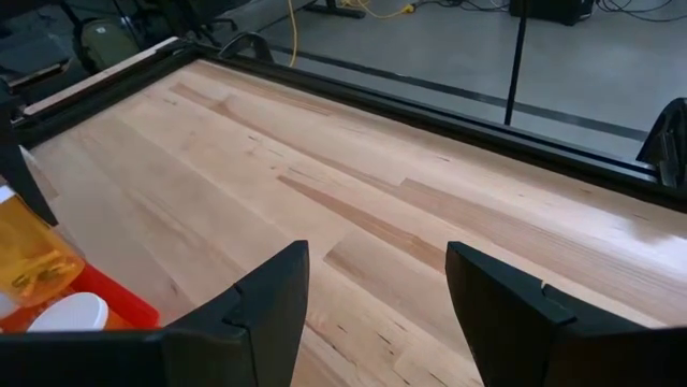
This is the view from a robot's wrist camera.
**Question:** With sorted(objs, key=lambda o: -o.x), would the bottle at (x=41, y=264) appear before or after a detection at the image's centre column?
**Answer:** after

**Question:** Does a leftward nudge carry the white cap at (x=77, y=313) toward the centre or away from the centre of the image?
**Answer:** away from the centre

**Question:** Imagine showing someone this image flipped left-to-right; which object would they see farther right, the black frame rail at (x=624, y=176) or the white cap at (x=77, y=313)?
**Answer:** the white cap

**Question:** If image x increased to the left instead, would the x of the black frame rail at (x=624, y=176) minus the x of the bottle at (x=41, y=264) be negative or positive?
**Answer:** negative

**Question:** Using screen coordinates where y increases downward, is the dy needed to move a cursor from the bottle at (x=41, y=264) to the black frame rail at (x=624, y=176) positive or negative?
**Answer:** negative

